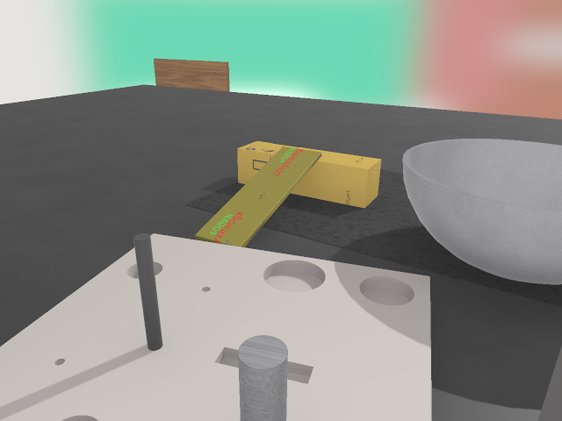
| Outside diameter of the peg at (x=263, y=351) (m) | 0.015 |
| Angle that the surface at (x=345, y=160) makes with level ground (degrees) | 1 |
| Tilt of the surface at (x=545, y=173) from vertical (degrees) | 20 |
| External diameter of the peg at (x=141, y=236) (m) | 0.007 |
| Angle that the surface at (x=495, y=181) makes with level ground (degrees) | 60 |
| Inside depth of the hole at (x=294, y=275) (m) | 0.008 |
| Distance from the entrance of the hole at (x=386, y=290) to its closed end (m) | 0.008 |
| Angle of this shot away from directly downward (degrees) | 68 |
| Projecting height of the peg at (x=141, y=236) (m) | 0.056 |
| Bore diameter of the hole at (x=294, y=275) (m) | 0.037 |
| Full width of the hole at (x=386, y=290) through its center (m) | 0.030 |
